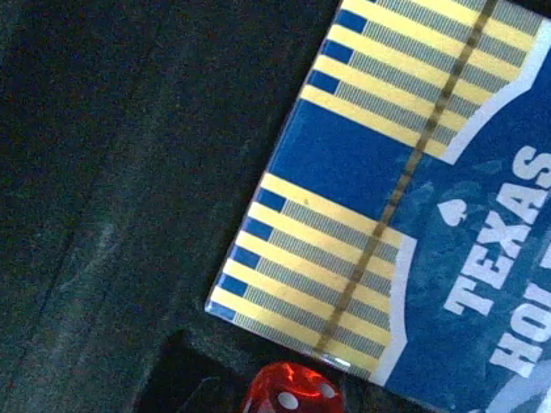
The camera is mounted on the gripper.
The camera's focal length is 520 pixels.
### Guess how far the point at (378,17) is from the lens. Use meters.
That's 0.080 m.

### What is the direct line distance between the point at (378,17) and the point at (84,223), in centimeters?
That's roughly 6.8 cm.

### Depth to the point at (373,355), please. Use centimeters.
Depth: 8.4 cm.

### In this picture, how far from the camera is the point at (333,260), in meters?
I'd say 0.083 m.

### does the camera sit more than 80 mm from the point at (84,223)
Yes.

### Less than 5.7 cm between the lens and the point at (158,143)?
No.

